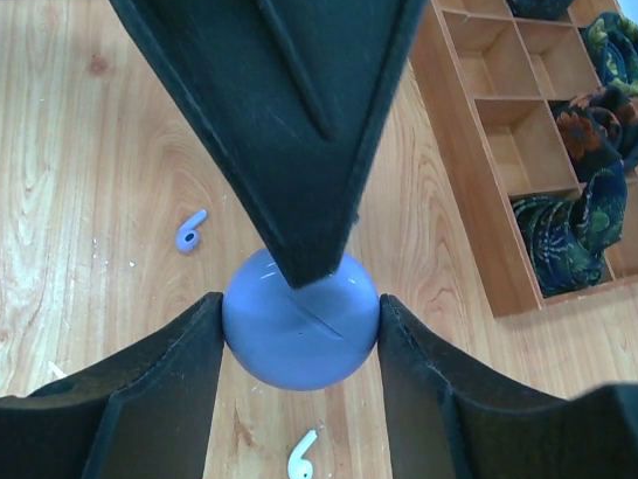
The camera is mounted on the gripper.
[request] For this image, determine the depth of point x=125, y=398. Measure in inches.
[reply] 2.8 inches.
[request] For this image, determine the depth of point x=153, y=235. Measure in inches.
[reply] 11.5 inches.
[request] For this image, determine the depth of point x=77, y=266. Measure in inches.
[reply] 10.7 inches.
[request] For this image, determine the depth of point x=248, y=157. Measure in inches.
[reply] 3.8 inches.
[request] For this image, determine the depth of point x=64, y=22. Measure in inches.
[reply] 12.4 inches.
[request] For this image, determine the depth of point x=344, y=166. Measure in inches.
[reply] 3.9 inches.
